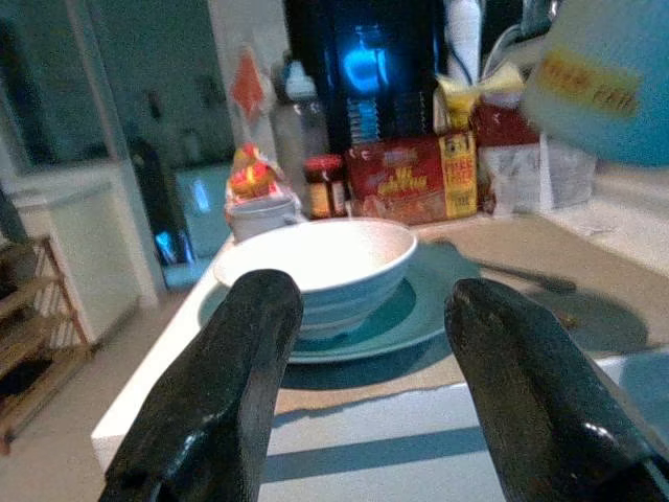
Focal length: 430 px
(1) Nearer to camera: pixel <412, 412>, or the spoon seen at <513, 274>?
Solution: pixel <412, 412>
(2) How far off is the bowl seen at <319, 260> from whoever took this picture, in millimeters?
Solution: approximately 382 mm
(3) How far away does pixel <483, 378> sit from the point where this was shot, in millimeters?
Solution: approximately 87 mm
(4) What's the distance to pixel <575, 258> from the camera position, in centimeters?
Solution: approximately 41.5 cm
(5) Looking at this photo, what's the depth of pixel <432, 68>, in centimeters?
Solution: approximately 71.5 cm
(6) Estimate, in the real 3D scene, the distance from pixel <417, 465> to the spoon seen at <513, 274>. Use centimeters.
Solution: approximately 19.7 cm
